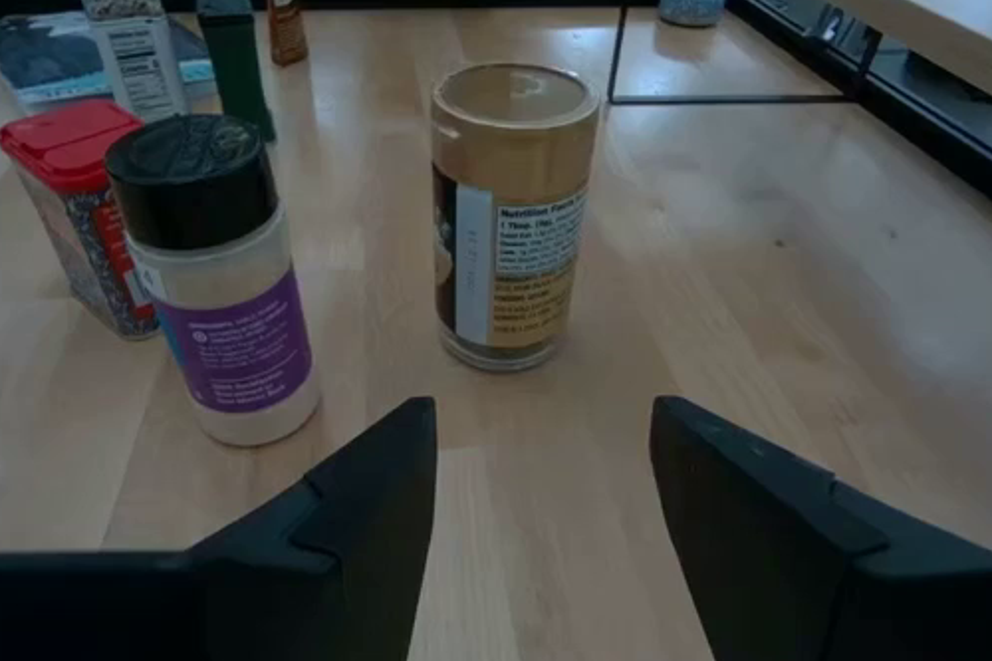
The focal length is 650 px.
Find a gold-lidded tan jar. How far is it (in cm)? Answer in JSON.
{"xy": [510, 110], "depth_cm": 22.5}
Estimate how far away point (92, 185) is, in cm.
23.8
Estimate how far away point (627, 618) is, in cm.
19.9
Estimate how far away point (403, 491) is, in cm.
7.9
